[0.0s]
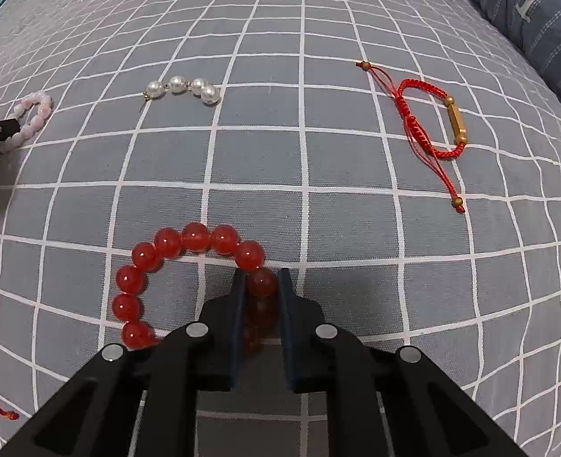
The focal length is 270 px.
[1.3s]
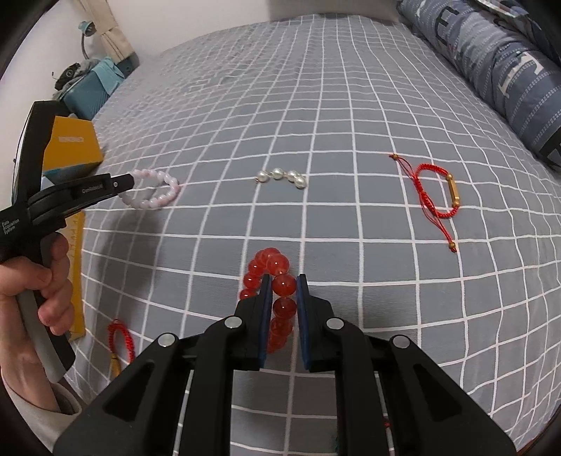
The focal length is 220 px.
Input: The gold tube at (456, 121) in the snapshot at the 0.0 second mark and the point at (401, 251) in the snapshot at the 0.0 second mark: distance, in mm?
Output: about 107 mm
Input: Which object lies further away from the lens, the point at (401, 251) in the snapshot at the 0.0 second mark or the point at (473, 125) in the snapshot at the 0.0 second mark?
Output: the point at (473, 125) in the snapshot at the 0.0 second mark
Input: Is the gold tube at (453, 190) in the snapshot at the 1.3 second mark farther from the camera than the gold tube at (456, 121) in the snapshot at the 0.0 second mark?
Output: yes
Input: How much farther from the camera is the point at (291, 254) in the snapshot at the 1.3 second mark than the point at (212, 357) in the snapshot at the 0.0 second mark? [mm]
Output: 111 mm
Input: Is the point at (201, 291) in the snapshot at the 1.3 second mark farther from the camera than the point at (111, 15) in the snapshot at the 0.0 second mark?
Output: no
